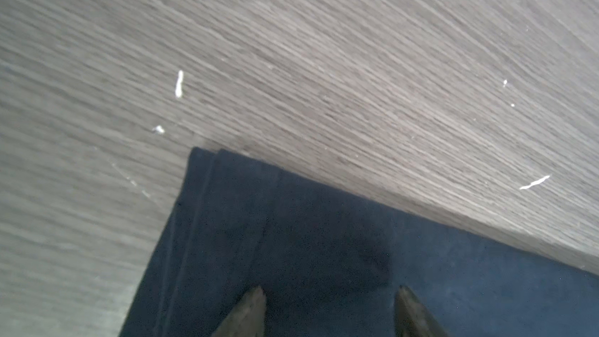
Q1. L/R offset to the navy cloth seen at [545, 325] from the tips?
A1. Right: 12.7 cm

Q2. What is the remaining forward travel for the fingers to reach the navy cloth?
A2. Approx. 2.0 cm

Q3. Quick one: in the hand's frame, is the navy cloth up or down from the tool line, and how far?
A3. Down: 4.7 cm

